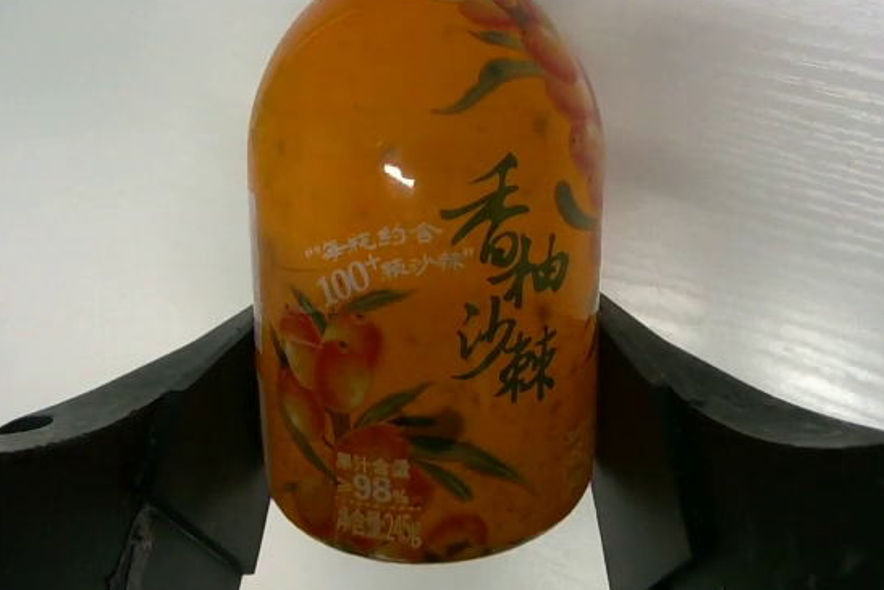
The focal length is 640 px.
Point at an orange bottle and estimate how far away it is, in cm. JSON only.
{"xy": [427, 162], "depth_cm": 8.6}
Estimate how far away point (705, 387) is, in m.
0.09
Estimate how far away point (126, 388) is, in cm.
8.9
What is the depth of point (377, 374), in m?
0.09
